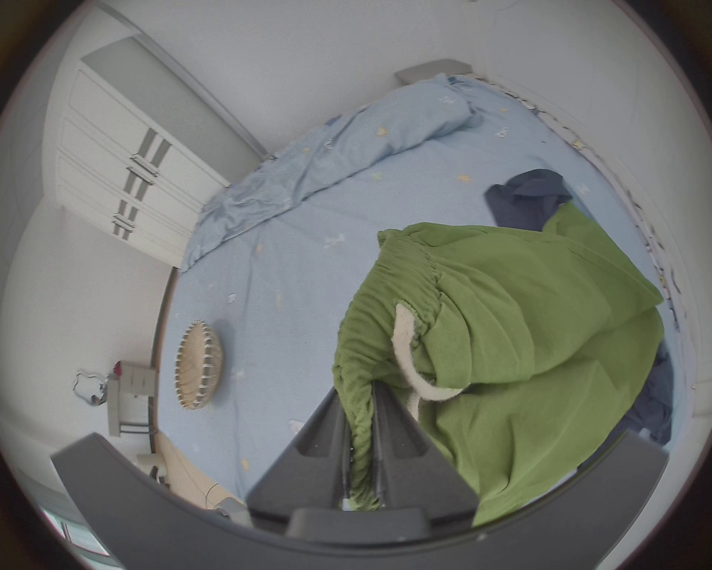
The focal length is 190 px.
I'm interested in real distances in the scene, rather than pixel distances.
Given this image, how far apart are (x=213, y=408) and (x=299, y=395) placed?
366 mm

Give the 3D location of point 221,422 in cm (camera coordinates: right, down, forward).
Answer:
(-38.1, 39.1, 40.7)

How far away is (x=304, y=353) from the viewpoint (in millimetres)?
374

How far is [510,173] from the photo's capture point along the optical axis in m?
0.305

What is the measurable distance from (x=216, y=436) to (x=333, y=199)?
30.61 inches

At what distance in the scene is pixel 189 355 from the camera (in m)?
0.531

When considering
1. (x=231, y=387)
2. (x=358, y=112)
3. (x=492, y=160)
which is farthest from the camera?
(x=358, y=112)

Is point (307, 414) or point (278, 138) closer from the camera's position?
point (307, 414)

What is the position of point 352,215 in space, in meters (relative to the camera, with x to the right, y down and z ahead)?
(-0.006, -0.171, 0.452)

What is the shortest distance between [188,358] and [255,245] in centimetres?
47.8

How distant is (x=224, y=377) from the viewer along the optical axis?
454 millimetres

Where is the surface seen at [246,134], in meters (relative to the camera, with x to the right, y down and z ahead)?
(-0.837, -1.158, 1.115)

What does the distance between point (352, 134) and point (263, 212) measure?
0.406m

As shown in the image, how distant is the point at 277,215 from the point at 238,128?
1.208 metres

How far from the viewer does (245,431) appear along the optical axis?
366mm

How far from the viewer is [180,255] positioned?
1.583 m

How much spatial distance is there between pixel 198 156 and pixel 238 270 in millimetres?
905

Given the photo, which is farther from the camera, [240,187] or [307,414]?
[240,187]

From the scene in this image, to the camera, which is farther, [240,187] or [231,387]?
[240,187]

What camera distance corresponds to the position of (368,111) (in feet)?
1.677

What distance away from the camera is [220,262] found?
2.297 ft

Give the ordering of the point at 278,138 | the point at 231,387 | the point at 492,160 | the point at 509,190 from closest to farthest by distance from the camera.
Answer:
the point at 509,190 < the point at 492,160 < the point at 231,387 < the point at 278,138

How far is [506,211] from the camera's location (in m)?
0.284
